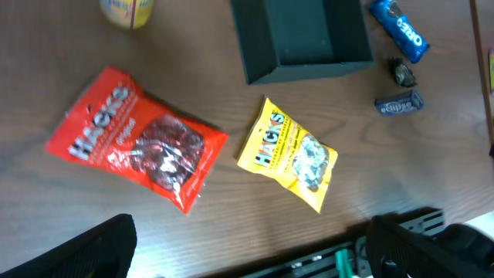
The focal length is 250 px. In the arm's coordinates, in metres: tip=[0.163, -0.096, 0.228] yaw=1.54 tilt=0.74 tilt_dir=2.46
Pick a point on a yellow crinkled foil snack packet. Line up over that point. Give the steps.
Yellow crinkled foil snack packet: pixel (283, 154)
Where the gripper would land: (154, 186)
Error right in the picture ≈ 0.170 m
Error up in the picture ≈ 0.041 m
Picture right, in the arm's axes = (cos(yaw), sin(yaw)) = (cos(1.54), sin(1.54)) = (0.031, 1.000)
Picture up, in the arm's axes = (-sin(yaw), cos(yaw)) = (-1.000, 0.031)
Move = error right × picture right + error up × picture up = 0.170 × (0.031, 1.000) + 0.041 × (-1.000, 0.031) = (-0.036, 0.171) m
Target = tip + move = (0.163, -0.096) + (-0.036, 0.171) = (0.127, 0.075) m
Length of the move = √((-0.036)² + 0.171²) = 0.175 m
Lined up before the move (within 0.02 m)? 0.175 ≥ 0.02, so no
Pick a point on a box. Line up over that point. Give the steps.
Box: pixel (304, 38)
Where the gripper would land: (154, 186)
Error right in the picture ≈ 0.237 m
Error up in the picture ≈ 0.247 m
Picture right, in the arm's axes = (cos(yaw), sin(yaw)) = (cos(1.54), sin(1.54)) = (0.031, 1.000)
Picture up, in the arm's axes = (-sin(yaw), cos(yaw)) = (-1.000, 0.031)
Move = error right × picture right + error up × picture up = 0.237 × (0.031, 1.000) + 0.247 × (-1.000, 0.031) = (-0.240, 0.245) m
Target = tip + move = (0.163, -0.096) + (-0.240, 0.245) = (-0.077, 0.149) m
Length of the move = √((-0.240)² + 0.245²) = 0.343 m
Lined up before the move (within 0.02 m)? 0.343 ≥ 0.02, so no
